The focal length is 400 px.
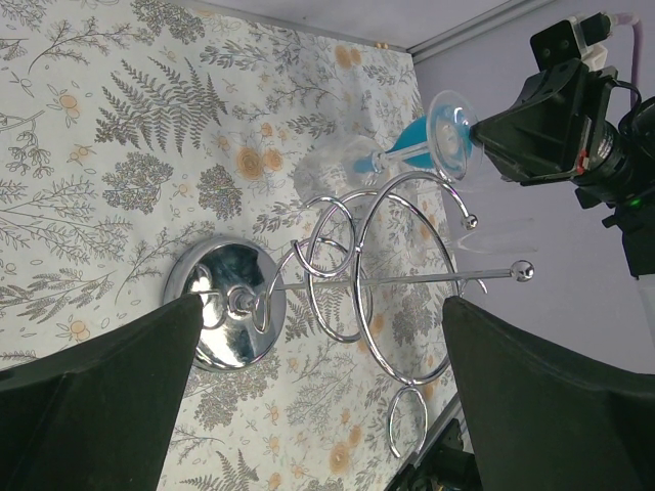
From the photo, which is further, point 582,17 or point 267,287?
point 267,287

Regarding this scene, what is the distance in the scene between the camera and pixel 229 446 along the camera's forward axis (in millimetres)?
424

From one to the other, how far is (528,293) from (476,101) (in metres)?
0.425

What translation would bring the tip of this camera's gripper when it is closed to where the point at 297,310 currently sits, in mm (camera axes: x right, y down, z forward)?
(-39, 59, 368)

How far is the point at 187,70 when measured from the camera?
433 millimetres

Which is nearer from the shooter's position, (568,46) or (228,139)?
(568,46)

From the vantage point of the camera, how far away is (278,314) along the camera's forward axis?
1.562ft

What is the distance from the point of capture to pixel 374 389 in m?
0.621

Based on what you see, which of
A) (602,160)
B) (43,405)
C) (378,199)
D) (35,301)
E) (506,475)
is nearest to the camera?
(43,405)

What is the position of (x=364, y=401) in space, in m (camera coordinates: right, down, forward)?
(0.053, 0.229, 0.603)

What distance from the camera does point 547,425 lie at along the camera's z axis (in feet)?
0.259

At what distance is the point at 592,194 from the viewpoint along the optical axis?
0.397m

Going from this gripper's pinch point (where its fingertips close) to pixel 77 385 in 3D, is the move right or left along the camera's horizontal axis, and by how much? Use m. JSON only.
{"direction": "left", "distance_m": 0.045}

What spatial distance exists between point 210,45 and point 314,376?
0.429m

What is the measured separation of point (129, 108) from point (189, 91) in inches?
2.97

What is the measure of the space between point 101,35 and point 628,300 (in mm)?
923

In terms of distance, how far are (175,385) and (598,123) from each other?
14.31 inches

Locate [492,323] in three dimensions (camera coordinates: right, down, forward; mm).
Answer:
(45, 20, 110)

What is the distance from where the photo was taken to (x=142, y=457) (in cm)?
10.2

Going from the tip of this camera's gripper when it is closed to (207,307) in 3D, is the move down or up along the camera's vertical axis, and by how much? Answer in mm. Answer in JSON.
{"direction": "down", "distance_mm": 38}

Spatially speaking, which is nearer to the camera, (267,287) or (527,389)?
(527,389)

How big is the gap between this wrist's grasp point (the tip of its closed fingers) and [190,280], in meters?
0.275

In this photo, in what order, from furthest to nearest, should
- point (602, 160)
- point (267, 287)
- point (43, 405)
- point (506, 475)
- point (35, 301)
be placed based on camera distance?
point (267, 287) > point (602, 160) > point (35, 301) > point (506, 475) > point (43, 405)

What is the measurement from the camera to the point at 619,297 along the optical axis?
2.494 feet

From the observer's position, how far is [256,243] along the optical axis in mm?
463

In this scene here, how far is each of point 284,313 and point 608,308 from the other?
67.3 cm

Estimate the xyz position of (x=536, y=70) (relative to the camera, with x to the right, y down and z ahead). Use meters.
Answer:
(0.392, -0.343, 0.747)
